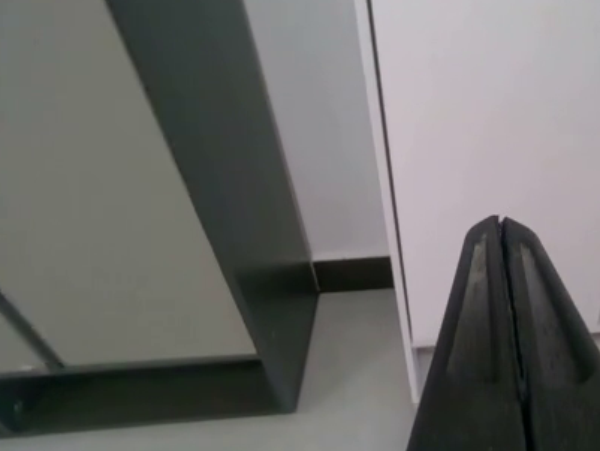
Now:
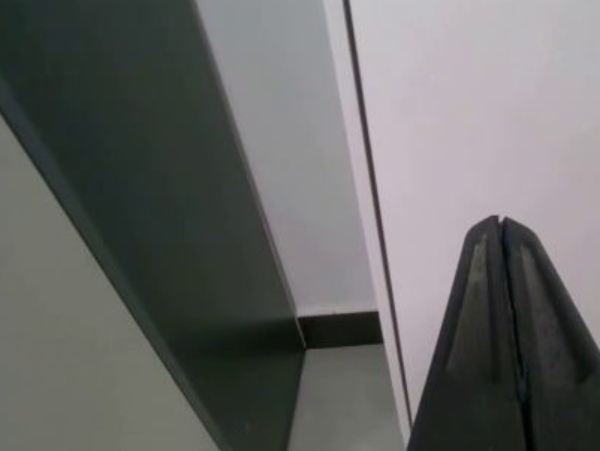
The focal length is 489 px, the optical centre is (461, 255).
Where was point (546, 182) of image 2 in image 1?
[507, 104]
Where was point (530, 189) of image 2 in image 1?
[495, 109]
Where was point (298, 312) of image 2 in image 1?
[313, 257]
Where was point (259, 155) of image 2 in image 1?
[284, 113]
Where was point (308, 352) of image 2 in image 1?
[321, 296]
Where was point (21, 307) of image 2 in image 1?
[114, 206]
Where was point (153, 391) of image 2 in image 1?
[205, 287]
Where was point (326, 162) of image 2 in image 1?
[340, 120]
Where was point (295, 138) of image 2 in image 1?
[314, 99]
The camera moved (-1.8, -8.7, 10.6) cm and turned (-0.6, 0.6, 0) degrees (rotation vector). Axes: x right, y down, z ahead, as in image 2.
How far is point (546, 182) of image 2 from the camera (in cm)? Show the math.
In image 1: (507, 104)
Lens distortion: small
Without the rotation = (507, 104) rotated by (0.6, -0.6, 0) degrees = (502, 99)
Shift in y = 99 − 182 = -83 px
Pixels from centre = 99 − 255 = -156 px
Depth = (focal length × move down − pixels from centre × move ahead) / shift = (489 × (-8.7) − (-156) × 10.6) / (-83) = (-4254.3 − (-1653.6)) / (-83) = -2600.7 / (-83) = 31.3 cm
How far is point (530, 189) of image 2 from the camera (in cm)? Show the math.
In image 1: (495, 109)
Lens distortion: small
Without the rotation = (495, 109) rotated by (0.6, -0.6, 0) degrees = (490, 104)
Shift in y = 104 − 189 = -85 px
Pixels from centre = 104 − 255 = -151 px
Depth = (focal length × move down − pixels from centre × move ahead) / shift = (489 × (-8.7) − (-151) × 10.6) / (-85) = (-4254.3 − (-1600.6)) / (-85) = -2653.7 / (-85) = 31.2 cm
